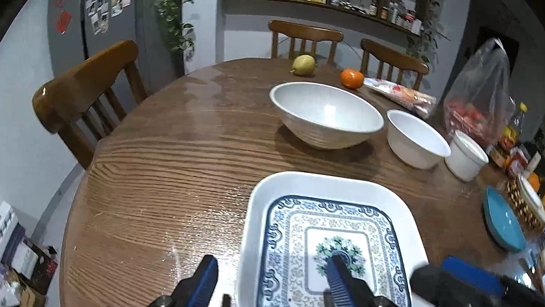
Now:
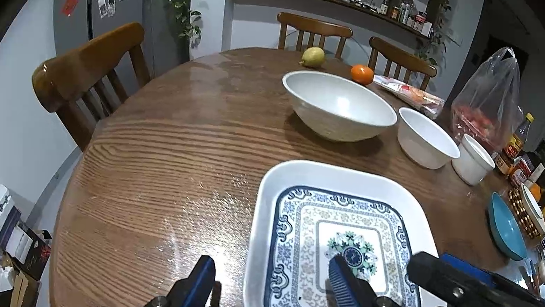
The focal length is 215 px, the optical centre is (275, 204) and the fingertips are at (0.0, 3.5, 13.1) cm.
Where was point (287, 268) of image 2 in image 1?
[277, 273]
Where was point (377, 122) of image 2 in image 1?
[365, 129]
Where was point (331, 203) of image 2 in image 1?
[319, 210]
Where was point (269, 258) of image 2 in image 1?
[261, 264]
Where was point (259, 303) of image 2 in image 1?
[251, 306]
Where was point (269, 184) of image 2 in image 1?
[259, 196]
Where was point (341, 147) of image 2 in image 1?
[331, 154]
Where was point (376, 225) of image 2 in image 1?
[364, 229]
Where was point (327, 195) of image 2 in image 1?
[316, 203]
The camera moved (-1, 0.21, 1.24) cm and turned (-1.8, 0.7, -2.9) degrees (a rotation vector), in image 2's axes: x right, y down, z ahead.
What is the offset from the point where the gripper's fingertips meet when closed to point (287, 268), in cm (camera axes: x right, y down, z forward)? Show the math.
Match in image 1: (277, 273)
Lens distortion: small
With the camera's turn undone = (277, 273) rotated by (1.8, -0.7, 2.9) degrees = (271, 266)
Parallax in x = 271 - 287 = -16 px
Pixels from centre = 271 - 275 = -4 px
Depth = (focal length * move right - pixels from centre * move ahead) / parallax = (215 * (-1) - (-4) * 1.24) / (-16) = (-215 - (-4.96)) / (-16) = -210.04 / (-16) = 13.1 cm
Right of the camera = (x - centre x) * depth / focal length = (287 - 275) * 13.1 / 215 = 0.7 cm
Down from the camera = (y - centre y) * depth / focal length = (268 - 204) * 13.1 / 215 = 3.9 cm
Offset = (right, down, depth) - fingertips = (0.7, 3.9, 13.1) - (0.0, 3.5, 13.1) = (0.7, 0.4, 0.0) cm
Is that point where the fingertips would close? yes
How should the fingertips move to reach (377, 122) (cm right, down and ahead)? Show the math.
Match in image 1: (365, 129)
Lens distortion: too large to triangulate
Estimated depth ~ 23.4 cm
Right of the camera ~ 12.9 cm
Down from the camera ~ -10.3 cm
Offset = (right, down, depth) - fingertips = (12.9, -10.3, 23.4) - (0.0, 3.5, 13.1) = (12.9, -13.8, 10.3) cm
Is that point where the fingertips would close? no
